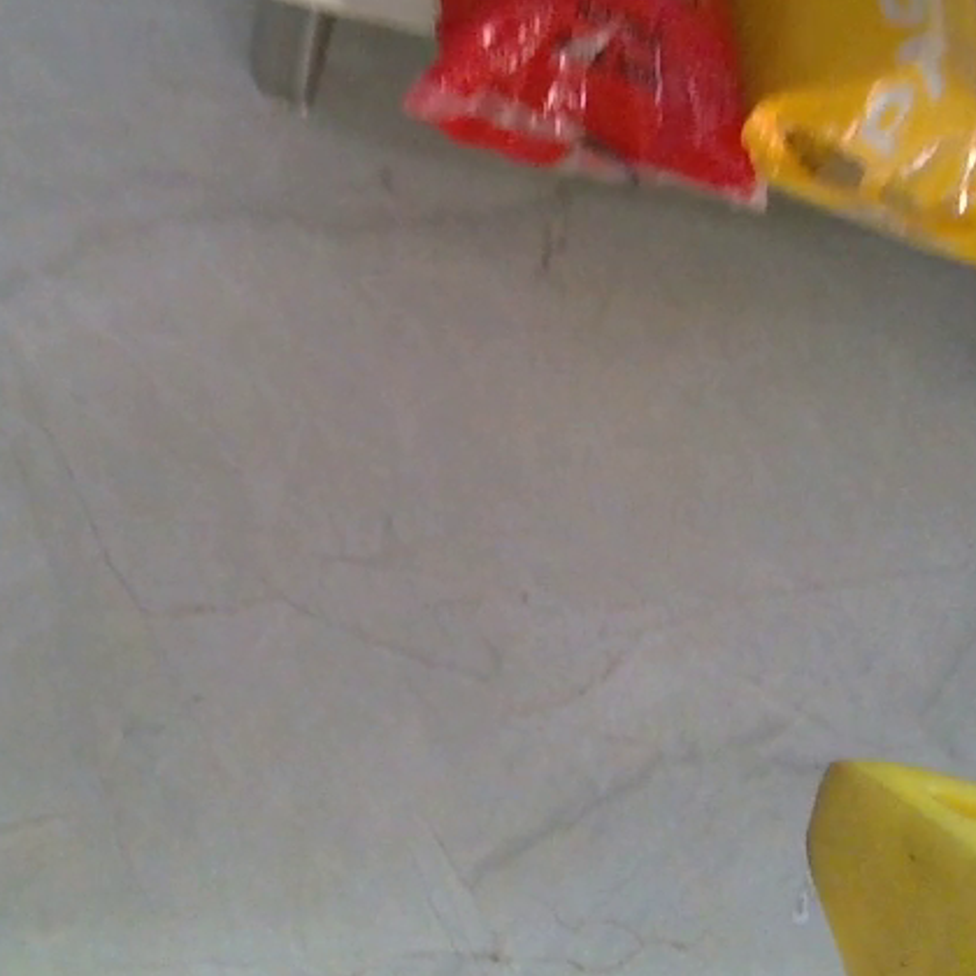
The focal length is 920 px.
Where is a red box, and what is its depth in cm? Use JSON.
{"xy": [582, 26], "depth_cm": 20.0}
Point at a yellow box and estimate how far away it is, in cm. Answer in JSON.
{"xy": [860, 70], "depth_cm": 20.8}
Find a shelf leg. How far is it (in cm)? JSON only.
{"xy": [303, 26], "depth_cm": 26.8}
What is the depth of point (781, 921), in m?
0.242
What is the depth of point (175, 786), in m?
0.218
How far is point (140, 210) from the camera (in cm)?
27.0
